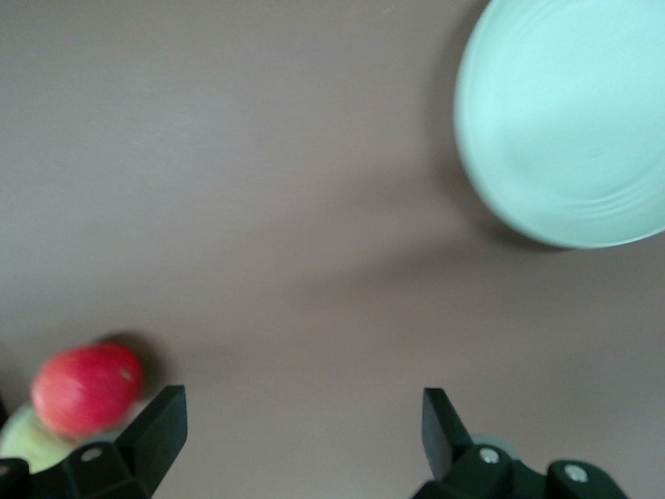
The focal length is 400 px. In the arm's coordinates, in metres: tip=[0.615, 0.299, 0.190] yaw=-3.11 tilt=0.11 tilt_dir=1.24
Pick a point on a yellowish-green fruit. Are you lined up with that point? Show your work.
Yellowish-green fruit: pixel (26, 439)
Spot straight below the gripper: (329, 271)
Error right in the picture ~ -0.247 m
Error up in the picture ~ -0.126 m
Picture right, in the arm's axes = (cos(yaw), sin(yaw)) = (cos(-3.11), sin(-3.11)) = (-1.000, -0.032)
Picture up, in the arm's axes = (-sin(yaw), cos(yaw)) = (0.032, -1.000)
Move = error right * picture right + error up * picture up = -0.247 * (-1.000, -0.032) + (-0.126) * (0.032, -1.000) = (0.243, 0.134) m
Goal = tip + move = (0.615, 0.299) + (0.243, 0.134) = (0.858, 0.433) m
Length of the move = sqrt(0.243**2 + 0.134**2) = 0.277 m
Lined up (within 0.02 m)? 0.277 >= 0.02, so no
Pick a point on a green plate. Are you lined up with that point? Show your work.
Green plate: pixel (559, 94)
Spot straight below the gripper: (329, 271)
Error right in the picture ~ 0.180 m
Error up in the picture ~ 0.142 m
Picture right, in the arm's axes = (cos(yaw), sin(yaw)) = (cos(-3.11), sin(-3.11)) = (-1.000, -0.032)
Picture up, in the arm's axes = (-sin(yaw), cos(yaw)) = (0.032, -1.000)
Move = error right * picture right + error up * picture up = 0.180 * (-1.000, -0.032) + 0.142 * (0.032, -1.000) = (-0.175, -0.148) m
Goal = tip + move = (0.615, 0.299) + (-0.175, -0.148) = (0.440, 0.151) m
Length of the move = sqrt((-0.175)**2 + (-0.148)**2) = 0.229 m
Lined up (within 0.02 m)? 0.229 >= 0.02, so no
